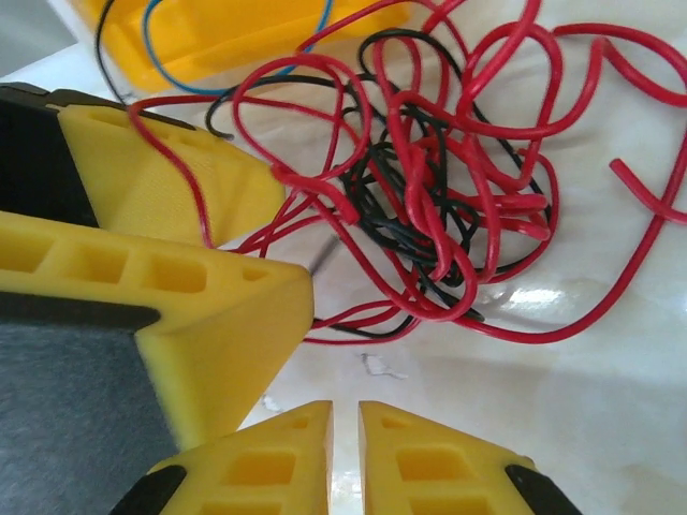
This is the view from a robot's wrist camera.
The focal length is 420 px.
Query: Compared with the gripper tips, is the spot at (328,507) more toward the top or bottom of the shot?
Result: bottom
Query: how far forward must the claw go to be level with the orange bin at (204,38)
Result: 0.096 meters
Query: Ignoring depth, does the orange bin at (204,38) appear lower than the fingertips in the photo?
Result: no
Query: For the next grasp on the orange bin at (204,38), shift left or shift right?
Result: left
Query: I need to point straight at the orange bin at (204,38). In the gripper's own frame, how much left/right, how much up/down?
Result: left: 0.048 meters, then up: 0.079 meters
